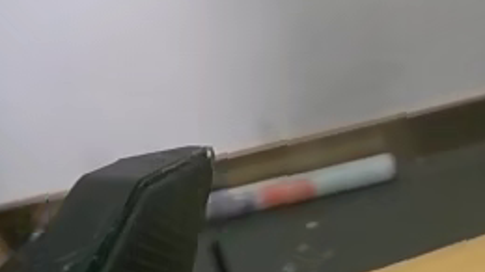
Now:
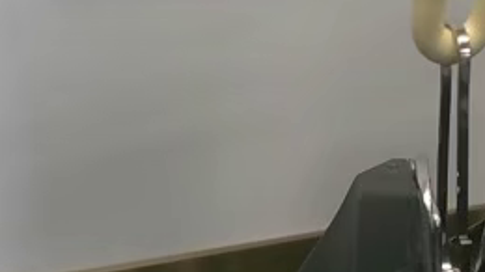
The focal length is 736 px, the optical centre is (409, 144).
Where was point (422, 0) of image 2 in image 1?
moved
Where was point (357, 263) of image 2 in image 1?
on the gripper
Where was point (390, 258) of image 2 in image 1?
on the gripper
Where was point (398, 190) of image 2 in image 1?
on the gripper
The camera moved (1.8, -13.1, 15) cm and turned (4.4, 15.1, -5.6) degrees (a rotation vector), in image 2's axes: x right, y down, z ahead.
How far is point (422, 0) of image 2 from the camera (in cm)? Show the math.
In image 1: it moved, so can't triangulate
Depth ≈ 10.6 cm
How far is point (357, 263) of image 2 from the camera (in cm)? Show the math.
In image 1: it moves with the camera, so can't triangulate
Depth ≈ 7.3 cm
